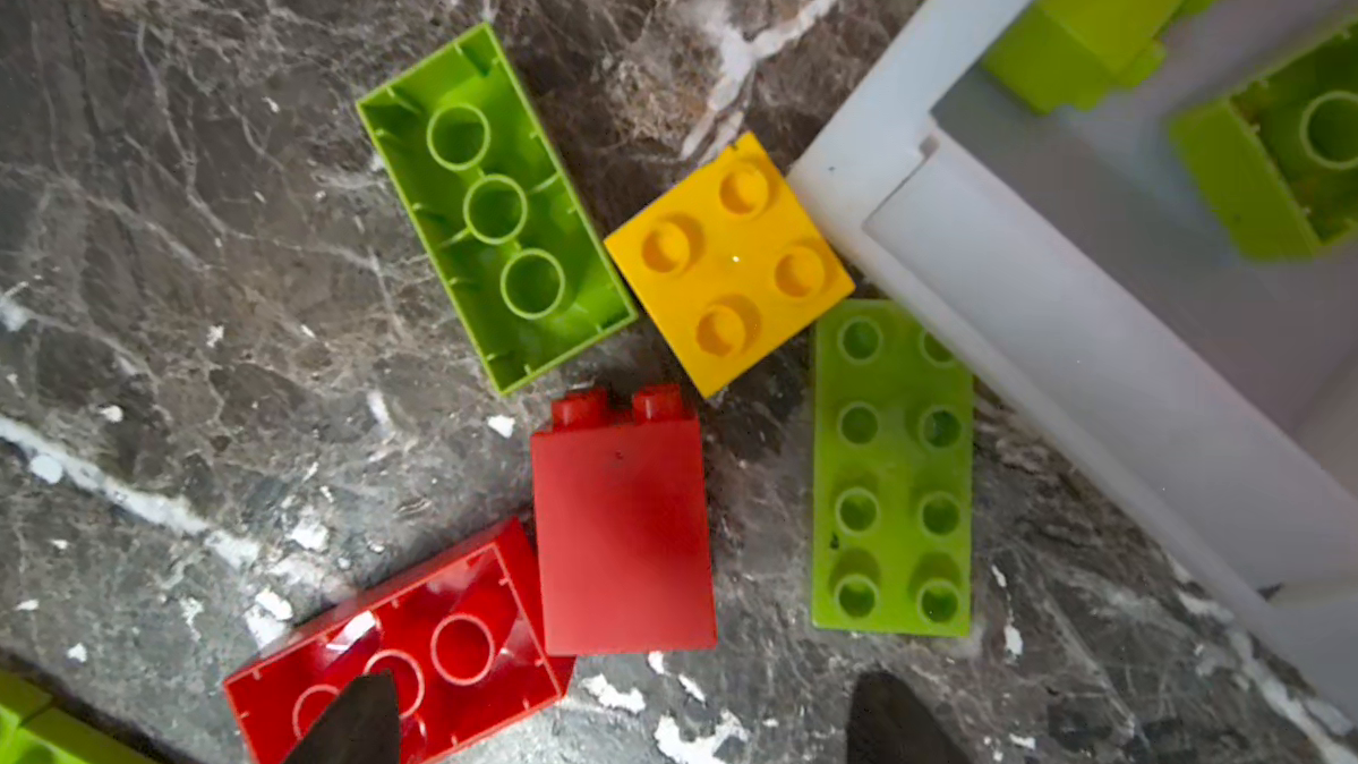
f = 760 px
Q1. Sweeping your eyes across the image from left to right, which do you reach first, the upturned green brick located at (497, 212) or the studs-up green brick located at (894, 473)? Answer in JSON.
A1. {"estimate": "the upturned green brick"}

Q2. The upturned red brick located at (435, 654) would linger in the frame longest under a pan in which direction, left or right? Answer in JSON.
A2. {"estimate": "left"}

Q3. Is the pixel column number of the upturned red brick located at (435, 654) higher than that of the image's centre column? Answer in JSON.
A3. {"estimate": "no"}

Q4. If this photo were mirrored horizontally, would the studs-up green brick located at (894, 473) appear to the left or right of the taller red block located at (622, 529)? Answer in JSON.
A4. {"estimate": "left"}

Q5. If a person described the yellow square located at (724, 263) as being to the left of the upturned green brick located at (497, 212) here, did they get it right? Answer in JSON.
A5. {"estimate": "no"}

